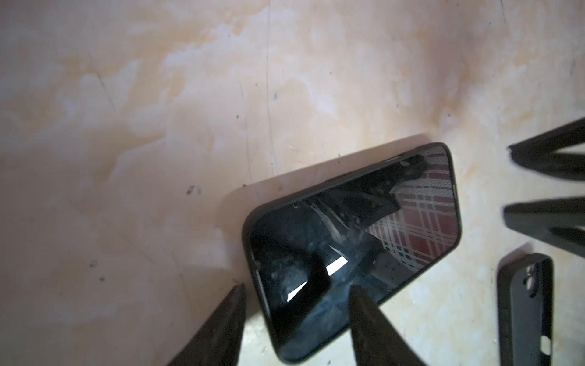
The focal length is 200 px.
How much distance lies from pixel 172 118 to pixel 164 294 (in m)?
0.069

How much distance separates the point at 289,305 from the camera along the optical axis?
0.333ft

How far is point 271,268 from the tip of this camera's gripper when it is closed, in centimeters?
1.7

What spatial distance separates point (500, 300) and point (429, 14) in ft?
0.782

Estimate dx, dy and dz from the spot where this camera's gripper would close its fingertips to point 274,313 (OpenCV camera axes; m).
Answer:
(-0.010, 0.009, 0.004)

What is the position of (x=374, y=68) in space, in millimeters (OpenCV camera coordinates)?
(48, -65, 127)

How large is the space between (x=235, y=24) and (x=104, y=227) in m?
0.097

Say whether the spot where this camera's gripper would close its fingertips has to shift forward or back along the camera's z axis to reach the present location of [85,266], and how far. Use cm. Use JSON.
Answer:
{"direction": "back", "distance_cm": 1.8}

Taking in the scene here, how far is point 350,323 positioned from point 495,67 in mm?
234

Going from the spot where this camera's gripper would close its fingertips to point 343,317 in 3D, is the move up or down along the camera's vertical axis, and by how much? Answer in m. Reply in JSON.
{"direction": "down", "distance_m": 0.021}

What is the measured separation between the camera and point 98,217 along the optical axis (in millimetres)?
77

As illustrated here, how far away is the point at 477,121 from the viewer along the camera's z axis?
0.171 metres

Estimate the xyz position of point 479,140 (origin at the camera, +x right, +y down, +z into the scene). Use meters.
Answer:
(0.154, -0.032, 0.173)

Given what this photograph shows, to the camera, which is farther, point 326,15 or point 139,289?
point 326,15

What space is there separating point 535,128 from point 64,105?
0.359 meters

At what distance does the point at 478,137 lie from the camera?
0.172 m

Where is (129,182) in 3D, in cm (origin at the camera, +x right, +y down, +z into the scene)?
(-6.6, 0.1, 8.1)

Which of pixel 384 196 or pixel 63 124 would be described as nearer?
pixel 63 124

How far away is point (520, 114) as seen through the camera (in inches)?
7.89

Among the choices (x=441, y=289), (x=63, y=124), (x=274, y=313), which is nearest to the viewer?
(x=63, y=124)

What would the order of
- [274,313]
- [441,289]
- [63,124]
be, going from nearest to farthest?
[63,124]
[274,313]
[441,289]

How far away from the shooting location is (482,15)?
6.77 inches

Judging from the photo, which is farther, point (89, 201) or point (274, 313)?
point (274, 313)

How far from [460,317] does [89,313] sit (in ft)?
0.780

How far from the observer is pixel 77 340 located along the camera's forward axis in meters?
0.076

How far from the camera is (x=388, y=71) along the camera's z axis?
13.2cm

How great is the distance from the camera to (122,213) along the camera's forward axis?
0.263 feet
